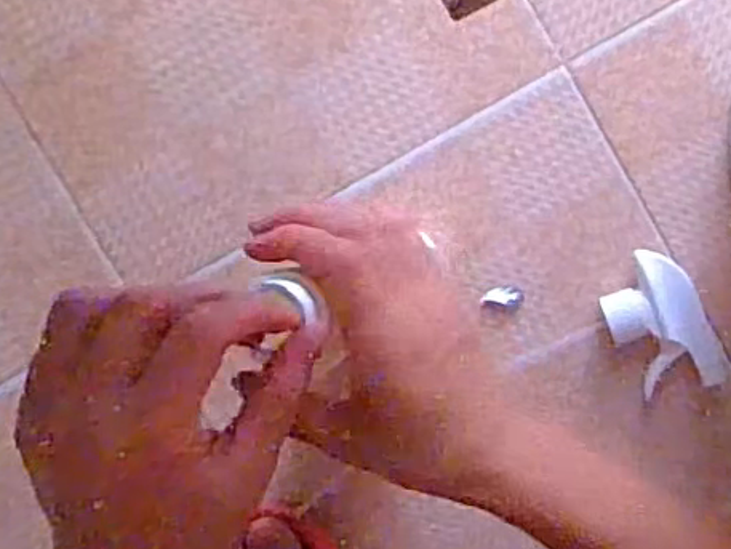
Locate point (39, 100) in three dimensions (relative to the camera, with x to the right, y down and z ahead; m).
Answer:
(-0.188, -0.106, 0.615)

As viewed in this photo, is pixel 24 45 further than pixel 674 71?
Yes

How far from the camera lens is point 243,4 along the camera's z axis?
584mm

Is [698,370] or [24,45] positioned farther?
[24,45]

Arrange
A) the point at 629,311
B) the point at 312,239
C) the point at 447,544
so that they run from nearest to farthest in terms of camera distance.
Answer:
the point at 312,239 → the point at 629,311 → the point at 447,544

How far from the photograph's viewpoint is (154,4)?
1.965ft

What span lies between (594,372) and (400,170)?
173 millimetres

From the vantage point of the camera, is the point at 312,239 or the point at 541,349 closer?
the point at 312,239

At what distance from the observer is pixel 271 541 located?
1.850 feet

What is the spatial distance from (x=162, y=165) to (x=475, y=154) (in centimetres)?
19.1

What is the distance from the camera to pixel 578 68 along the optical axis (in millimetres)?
538

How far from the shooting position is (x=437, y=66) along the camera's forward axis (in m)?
0.559

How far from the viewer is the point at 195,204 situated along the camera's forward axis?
1.951ft

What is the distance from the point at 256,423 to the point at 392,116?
283mm

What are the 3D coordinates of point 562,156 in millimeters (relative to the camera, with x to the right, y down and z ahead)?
(121, -73, 545)

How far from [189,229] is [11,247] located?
0.110 meters

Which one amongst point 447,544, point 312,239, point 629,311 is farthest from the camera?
point 447,544

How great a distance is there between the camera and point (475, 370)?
562 millimetres

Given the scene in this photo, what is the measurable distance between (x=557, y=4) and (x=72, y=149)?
1.011 feet

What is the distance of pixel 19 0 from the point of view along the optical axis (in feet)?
2.015

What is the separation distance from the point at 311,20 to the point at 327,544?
0.319 meters

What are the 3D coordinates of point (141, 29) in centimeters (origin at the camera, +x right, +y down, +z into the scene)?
(-12.9, -14.9, 60.1)

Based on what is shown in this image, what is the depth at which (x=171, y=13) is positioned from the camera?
597mm
